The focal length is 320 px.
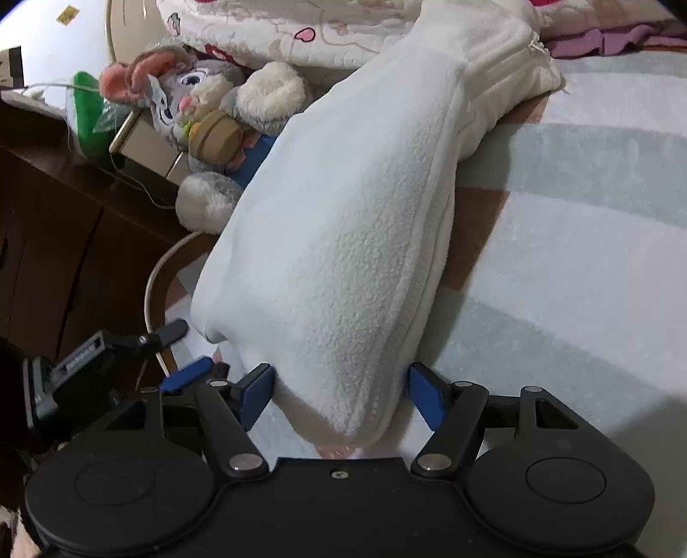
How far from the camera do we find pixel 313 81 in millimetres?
423

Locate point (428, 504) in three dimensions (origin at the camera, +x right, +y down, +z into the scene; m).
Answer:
(0.016, 0.037, 0.046)

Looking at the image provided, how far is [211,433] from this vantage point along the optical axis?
6.5 centimetres

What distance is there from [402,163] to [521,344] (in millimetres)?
104

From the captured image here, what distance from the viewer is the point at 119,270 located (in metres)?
0.445

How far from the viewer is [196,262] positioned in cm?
48.1

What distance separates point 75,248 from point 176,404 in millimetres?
511

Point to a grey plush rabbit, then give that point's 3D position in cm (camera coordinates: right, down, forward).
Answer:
(214,116), at (-20.4, -29.6, 43.4)

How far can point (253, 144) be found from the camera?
1.584ft

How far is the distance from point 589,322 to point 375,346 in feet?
0.333

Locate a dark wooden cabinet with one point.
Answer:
[52,223]

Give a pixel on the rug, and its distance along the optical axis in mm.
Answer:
[579,257], 126 mm

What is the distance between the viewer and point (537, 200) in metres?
0.157

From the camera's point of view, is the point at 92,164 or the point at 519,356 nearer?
the point at 519,356

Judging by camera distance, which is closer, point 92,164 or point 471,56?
point 471,56

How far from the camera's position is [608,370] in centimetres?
9.6

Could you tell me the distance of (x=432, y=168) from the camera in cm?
13.6

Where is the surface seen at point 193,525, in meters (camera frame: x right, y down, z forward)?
(-0.024, 0.037, 0.038)

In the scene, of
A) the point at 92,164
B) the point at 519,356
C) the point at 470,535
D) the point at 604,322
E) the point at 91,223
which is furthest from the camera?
the point at 92,164

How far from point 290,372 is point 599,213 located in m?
0.180
